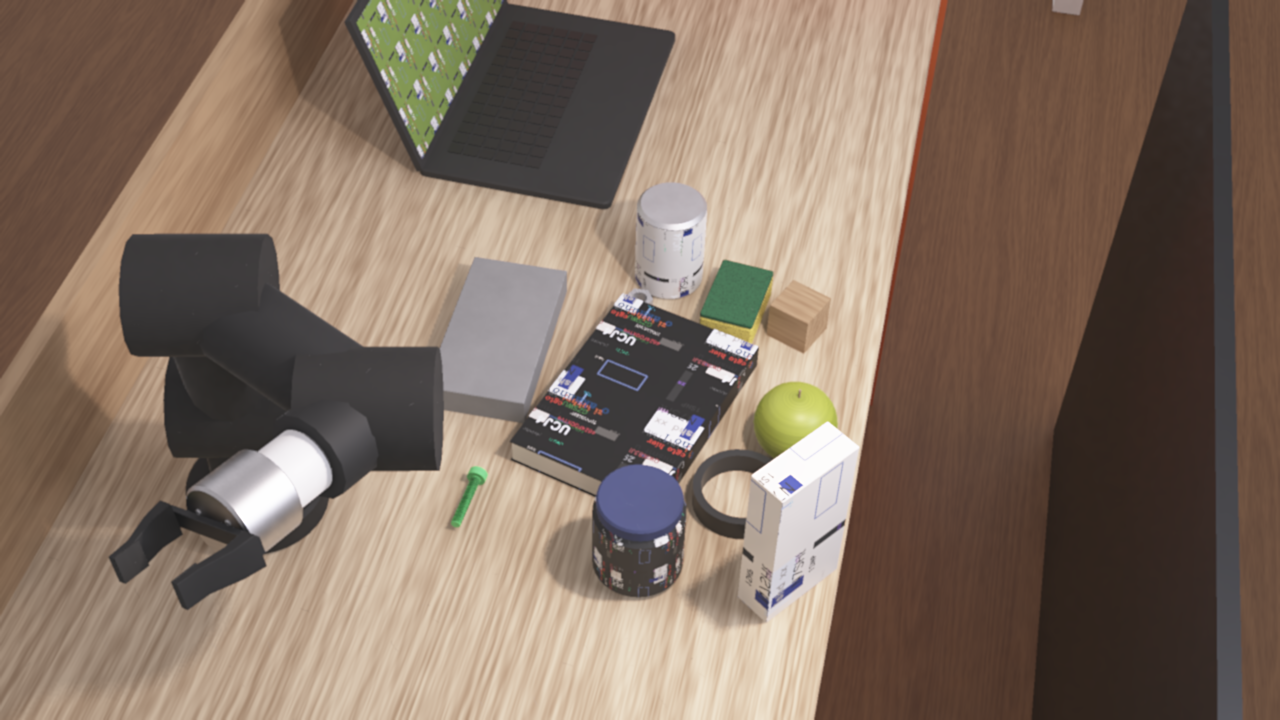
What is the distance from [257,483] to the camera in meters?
1.25

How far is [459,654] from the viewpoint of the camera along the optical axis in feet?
5.04

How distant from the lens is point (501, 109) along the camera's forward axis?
204.0 cm

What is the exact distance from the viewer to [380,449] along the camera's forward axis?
132.7 cm

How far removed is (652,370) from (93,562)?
57.3cm

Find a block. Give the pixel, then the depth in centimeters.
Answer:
[798, 316], 177.0 centimeters

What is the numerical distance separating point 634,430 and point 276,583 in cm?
37.4

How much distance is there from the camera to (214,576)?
120.9 cm

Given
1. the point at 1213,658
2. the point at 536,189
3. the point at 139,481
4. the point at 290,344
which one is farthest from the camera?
the point at 536,189

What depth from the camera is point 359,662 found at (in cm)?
153.0

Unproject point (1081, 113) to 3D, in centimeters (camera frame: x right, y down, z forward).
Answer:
(91.0, -50.8, 350.9)

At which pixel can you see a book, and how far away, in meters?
(635, 397), 1.713 meters

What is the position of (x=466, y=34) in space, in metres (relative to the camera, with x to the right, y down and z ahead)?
(-0.212, -0.397, 2.078)

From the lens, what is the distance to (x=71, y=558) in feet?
5.25

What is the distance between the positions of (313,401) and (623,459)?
422 mm

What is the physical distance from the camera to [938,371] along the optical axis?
9.881ft

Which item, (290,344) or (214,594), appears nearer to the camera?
(290,344)

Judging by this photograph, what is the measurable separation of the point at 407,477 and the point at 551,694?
286 mm

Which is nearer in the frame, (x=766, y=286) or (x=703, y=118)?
(x=766, y=286)
